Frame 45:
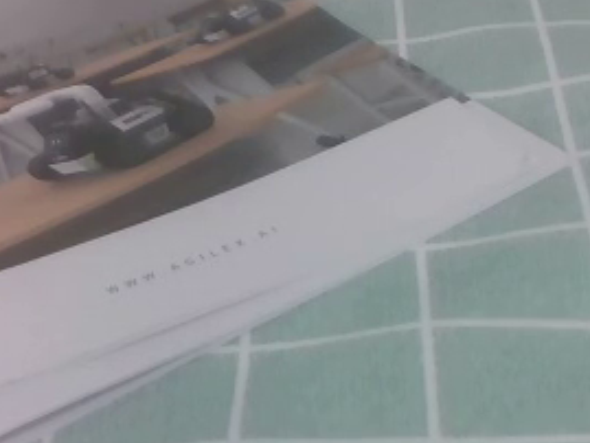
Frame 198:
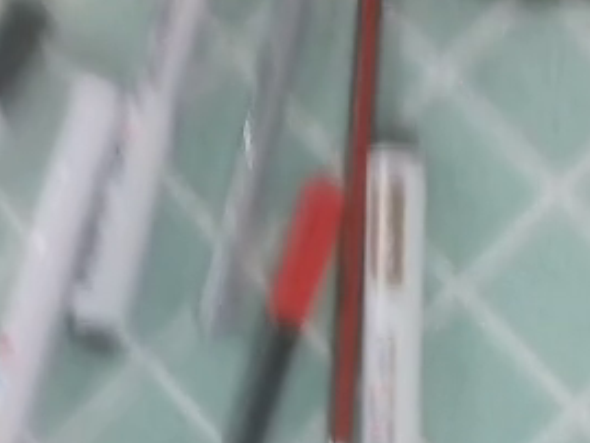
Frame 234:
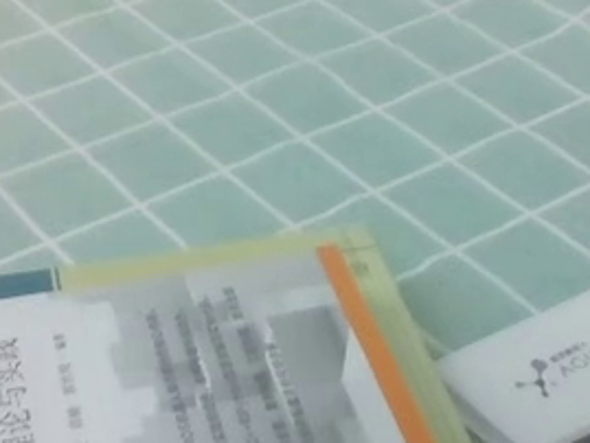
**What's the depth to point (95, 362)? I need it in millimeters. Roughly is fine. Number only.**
392

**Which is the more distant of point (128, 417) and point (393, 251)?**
point (393, 251)

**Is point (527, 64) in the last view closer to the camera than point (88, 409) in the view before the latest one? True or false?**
False.

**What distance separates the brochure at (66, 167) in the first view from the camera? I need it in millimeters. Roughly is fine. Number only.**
416

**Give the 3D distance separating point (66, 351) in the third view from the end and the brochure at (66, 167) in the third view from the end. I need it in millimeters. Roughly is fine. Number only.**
90

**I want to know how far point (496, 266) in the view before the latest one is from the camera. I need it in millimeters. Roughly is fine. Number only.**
393

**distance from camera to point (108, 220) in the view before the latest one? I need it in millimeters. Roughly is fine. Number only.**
384

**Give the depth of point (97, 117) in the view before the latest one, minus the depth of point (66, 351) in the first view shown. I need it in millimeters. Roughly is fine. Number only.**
52

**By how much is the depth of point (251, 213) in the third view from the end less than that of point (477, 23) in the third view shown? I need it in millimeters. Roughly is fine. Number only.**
259

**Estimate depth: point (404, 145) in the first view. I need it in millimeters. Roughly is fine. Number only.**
412

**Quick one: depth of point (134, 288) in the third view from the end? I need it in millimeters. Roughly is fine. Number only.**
362

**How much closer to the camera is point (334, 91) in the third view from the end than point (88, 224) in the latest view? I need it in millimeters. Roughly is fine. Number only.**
74

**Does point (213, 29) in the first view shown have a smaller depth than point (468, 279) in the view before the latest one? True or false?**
False.

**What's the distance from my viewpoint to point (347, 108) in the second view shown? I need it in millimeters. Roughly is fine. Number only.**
404

